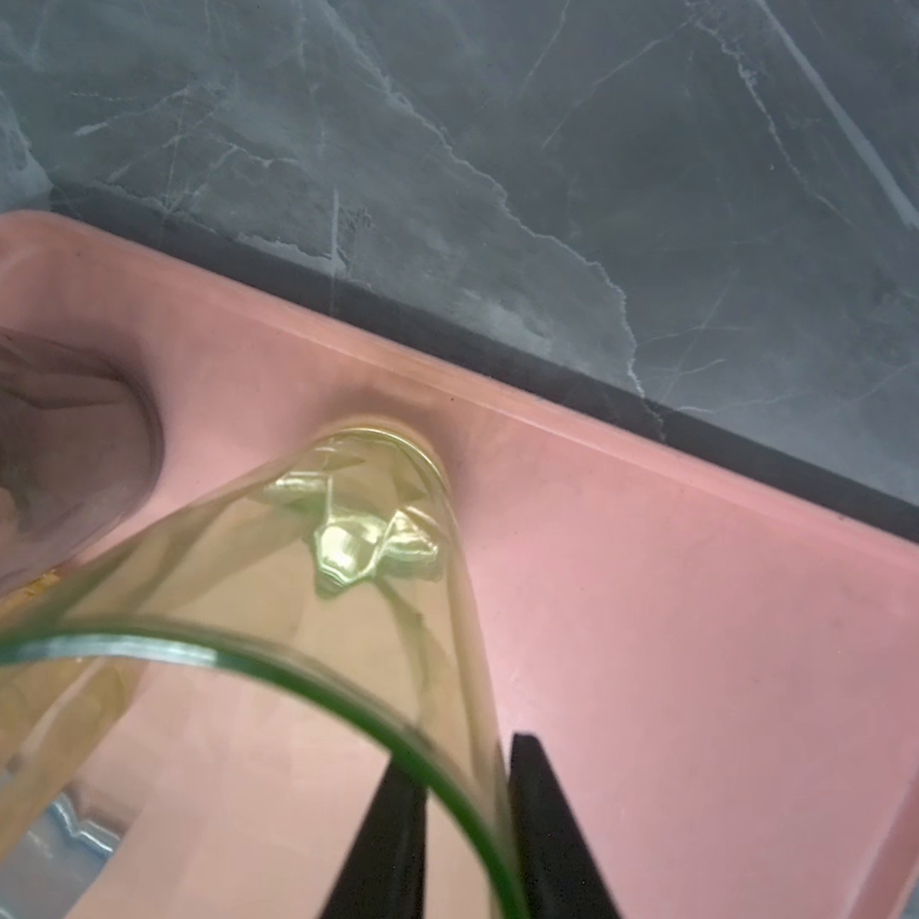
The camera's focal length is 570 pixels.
Straight-line range from the fingertips to the salmon-pink plastic tray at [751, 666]: 16.0 cm.
